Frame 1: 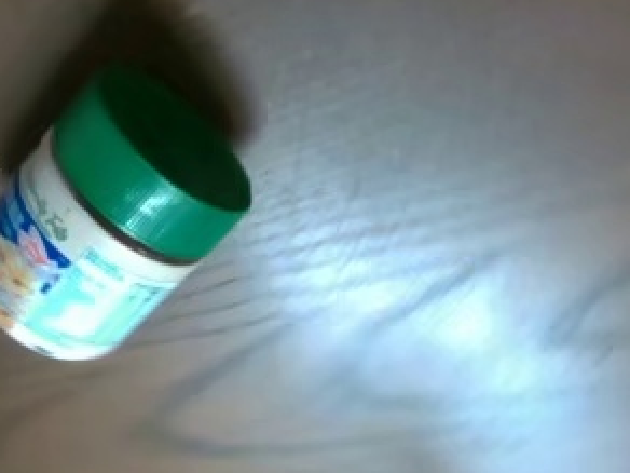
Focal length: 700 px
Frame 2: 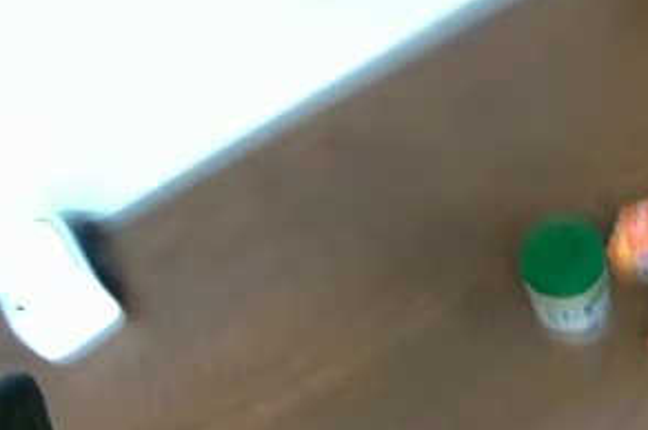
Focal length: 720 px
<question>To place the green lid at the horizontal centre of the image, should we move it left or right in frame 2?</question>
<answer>Left</answer>
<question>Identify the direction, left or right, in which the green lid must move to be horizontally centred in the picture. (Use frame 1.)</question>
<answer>Right</answer>
